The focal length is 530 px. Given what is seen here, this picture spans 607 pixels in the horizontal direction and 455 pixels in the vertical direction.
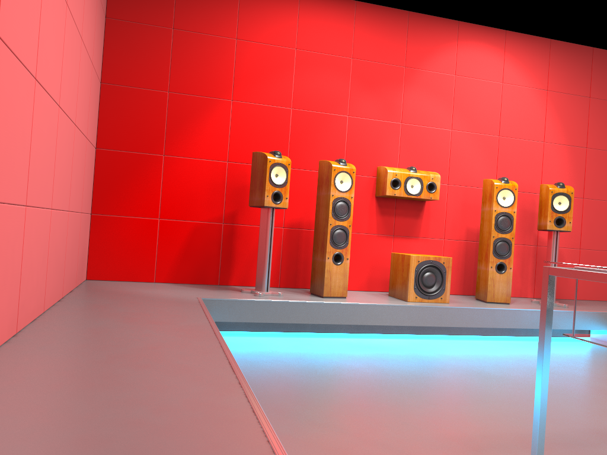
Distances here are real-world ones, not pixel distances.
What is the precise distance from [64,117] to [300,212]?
7.05 feet

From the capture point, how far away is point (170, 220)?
4135mm

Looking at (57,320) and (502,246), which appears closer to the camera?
(57,320)

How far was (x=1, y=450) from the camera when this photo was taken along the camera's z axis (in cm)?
104

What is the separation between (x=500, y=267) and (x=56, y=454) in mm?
3987

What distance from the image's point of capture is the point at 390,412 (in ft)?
7.21

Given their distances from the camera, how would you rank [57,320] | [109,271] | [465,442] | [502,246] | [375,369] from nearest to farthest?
[465,442] → [57,320] → [375,369] → [109,271] → [502,246]

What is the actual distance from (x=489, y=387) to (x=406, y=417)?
77 centimetres

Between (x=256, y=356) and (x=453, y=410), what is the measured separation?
1.17 m

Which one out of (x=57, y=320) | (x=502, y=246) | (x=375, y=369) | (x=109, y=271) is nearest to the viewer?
(x=57, y=320)

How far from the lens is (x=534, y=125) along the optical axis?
501 centimetres

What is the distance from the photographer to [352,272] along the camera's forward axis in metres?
4.54

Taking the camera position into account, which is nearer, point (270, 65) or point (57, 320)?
point (57, 320)

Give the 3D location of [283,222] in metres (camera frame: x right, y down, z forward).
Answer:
(-0.17, -0.04, 4.38)

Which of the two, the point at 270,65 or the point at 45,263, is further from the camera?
the point at 270,65

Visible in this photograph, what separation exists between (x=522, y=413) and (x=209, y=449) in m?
1.70

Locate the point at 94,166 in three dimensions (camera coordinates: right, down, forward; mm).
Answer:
(-1585, -465, 3987)

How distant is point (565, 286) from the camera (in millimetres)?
5125

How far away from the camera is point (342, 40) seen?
14.8 feet

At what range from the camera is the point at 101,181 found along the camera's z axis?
3998 millimetres

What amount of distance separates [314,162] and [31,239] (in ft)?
8.68

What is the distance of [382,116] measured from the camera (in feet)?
15.1

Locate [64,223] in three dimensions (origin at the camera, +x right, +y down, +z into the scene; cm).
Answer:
(-132, -2, 290)
